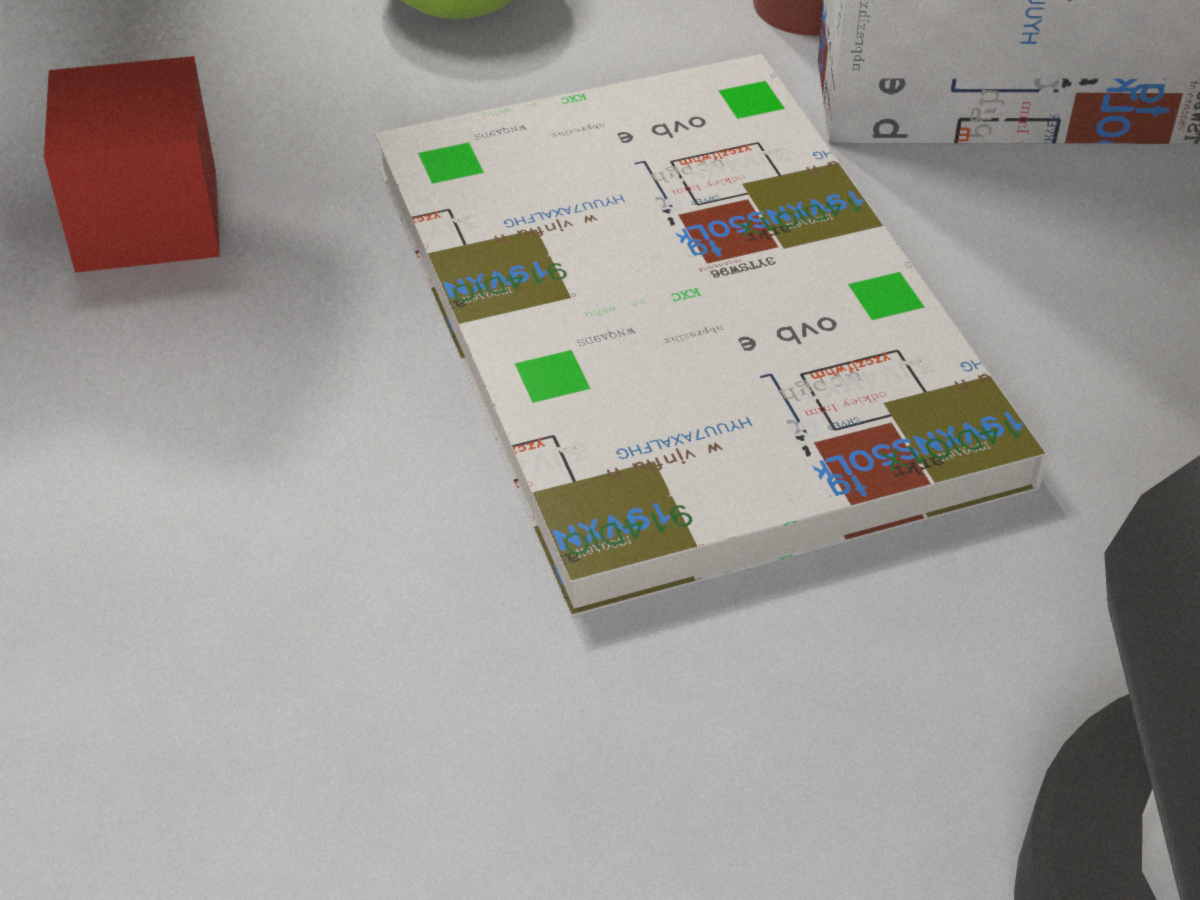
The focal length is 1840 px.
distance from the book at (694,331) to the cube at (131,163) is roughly 20.6 cm
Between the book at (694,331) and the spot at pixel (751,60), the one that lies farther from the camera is the spot at pixel (751,60).
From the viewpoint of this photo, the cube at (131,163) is 64.5 cm away.
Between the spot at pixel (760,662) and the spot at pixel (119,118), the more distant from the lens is the spot at pixel (119,118).
